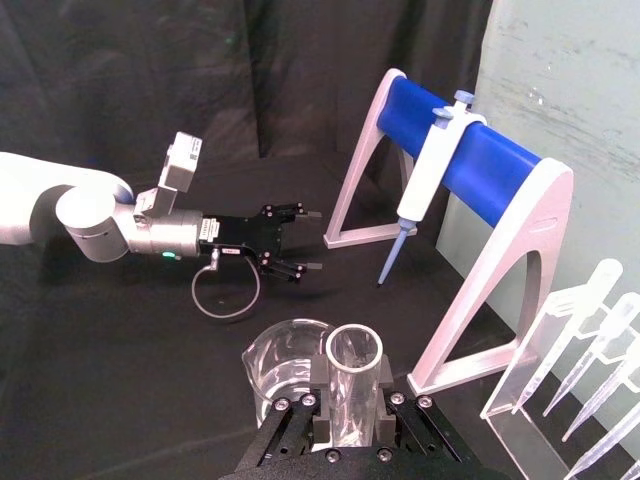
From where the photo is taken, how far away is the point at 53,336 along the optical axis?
48.1 cm

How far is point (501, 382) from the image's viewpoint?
384 mm

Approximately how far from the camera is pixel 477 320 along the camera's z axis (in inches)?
21.17

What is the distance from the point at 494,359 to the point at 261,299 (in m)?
0.308

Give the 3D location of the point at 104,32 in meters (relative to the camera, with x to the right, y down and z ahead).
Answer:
(-0.365, -0.354, 0.663)

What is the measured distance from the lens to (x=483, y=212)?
1.195ft

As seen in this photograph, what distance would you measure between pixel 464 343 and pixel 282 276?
253 mm

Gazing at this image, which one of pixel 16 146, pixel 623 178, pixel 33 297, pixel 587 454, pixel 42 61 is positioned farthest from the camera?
pixel 16 146

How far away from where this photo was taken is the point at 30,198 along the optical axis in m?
0.429

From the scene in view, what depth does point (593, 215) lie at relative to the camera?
66.9 cm

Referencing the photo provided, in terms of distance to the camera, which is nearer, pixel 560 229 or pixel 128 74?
pixel 560 229

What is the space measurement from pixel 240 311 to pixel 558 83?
0.665m

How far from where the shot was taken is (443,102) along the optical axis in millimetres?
430

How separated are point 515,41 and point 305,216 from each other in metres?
0.583

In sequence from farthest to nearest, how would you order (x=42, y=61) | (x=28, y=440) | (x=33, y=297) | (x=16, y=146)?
1. (x=16, y=146)
2. (x=42, y=61)
3. (x=33, y=297)
4. (x=28, y=440)

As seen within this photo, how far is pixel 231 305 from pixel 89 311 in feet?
0.605

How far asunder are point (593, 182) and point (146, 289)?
2.405 ft

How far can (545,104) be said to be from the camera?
2.352 feet

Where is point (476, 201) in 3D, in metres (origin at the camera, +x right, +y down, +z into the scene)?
(0.149, -0.037, 0.372)

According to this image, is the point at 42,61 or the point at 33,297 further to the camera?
the point at 42,61

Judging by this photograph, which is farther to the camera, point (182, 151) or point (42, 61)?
point (42, 61)

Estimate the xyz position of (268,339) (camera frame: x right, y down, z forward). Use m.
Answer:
(-0.046, 0.090, 0.359)

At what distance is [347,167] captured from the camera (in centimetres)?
87.3
